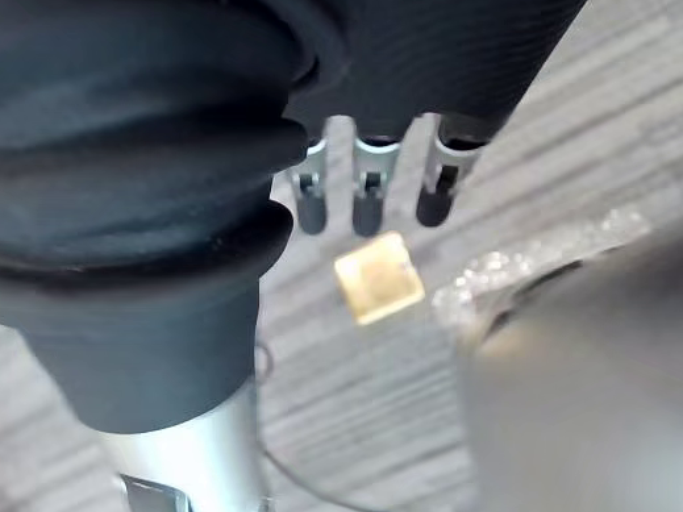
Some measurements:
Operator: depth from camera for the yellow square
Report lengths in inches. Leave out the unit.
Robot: 24.1
